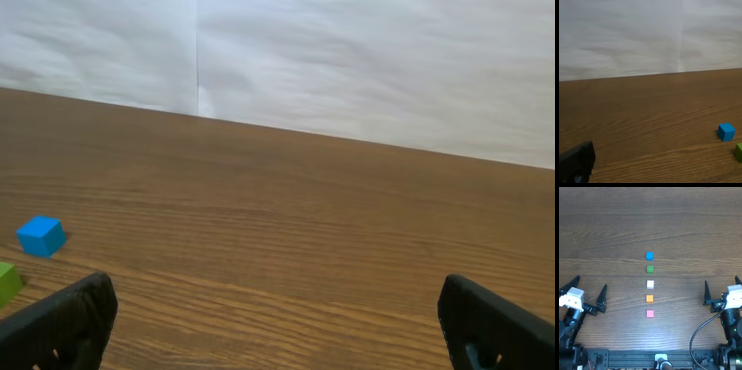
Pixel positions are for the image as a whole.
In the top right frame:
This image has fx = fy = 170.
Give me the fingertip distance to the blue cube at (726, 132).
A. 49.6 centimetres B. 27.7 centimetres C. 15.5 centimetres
B
